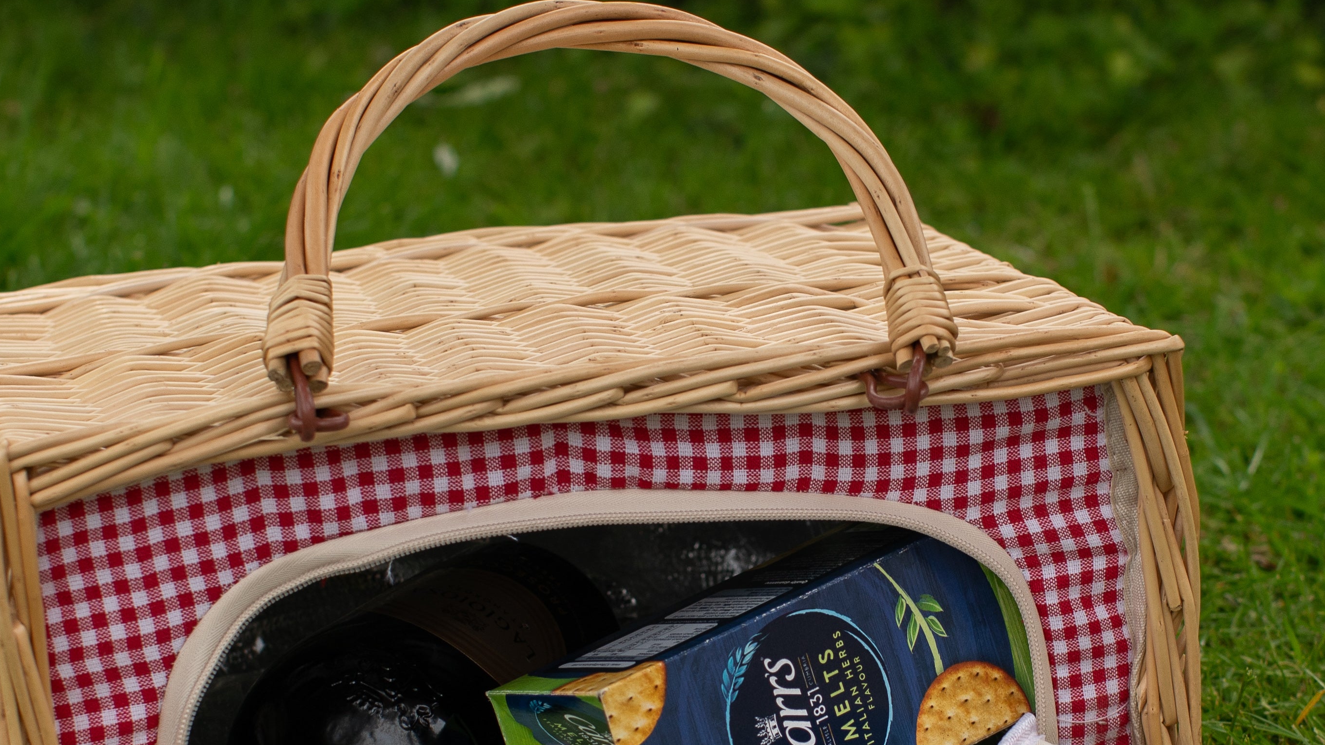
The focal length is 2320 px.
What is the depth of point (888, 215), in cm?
67.6
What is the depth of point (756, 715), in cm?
69.3
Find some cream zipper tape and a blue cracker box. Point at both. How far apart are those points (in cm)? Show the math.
Cream zipper tape: at (548, 519), depth ≈ 66.1 cm
Blue cracker box: at (766, 710), depth ≈ 69.4 cm
Gap across the image ≈ 8.6 cm
Depth gap = 69.4 - 66.1 = 3.3 cm
Total distance = √(gap across the image² + depth gap²) = √(8.6² + 3.3²) = 9.2 cm
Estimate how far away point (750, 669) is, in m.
0.693
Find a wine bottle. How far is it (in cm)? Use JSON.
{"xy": [412, 729], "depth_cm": 71.9}
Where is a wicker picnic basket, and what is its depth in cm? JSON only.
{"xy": [540, 408], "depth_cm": 64.2}
